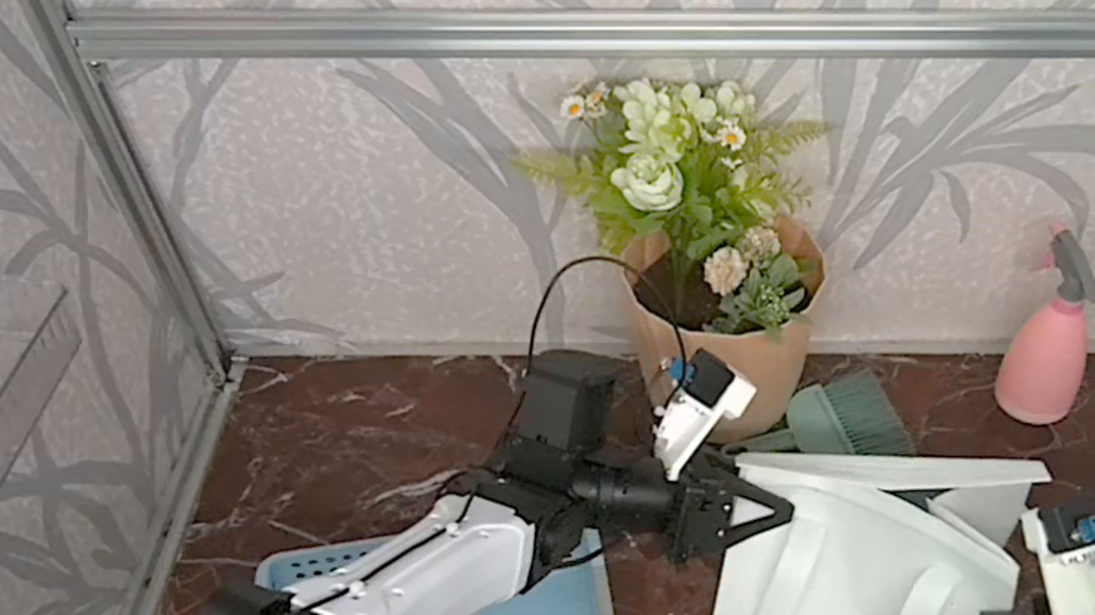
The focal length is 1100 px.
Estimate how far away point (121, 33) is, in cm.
95.2
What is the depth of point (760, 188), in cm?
98.3
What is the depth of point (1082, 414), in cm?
118.0
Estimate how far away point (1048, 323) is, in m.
1.094
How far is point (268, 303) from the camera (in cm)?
122.6
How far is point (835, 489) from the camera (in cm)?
82.5
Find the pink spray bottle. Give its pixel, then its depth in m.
(1042, 380), 1.146 m
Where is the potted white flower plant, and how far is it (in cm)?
(694, 183), 94.3 cm
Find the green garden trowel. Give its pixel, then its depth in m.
(854, 413), 1.160 m
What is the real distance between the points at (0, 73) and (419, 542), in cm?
61.6
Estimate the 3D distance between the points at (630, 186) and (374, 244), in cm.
36.5
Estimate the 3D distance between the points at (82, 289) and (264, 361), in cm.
24.1
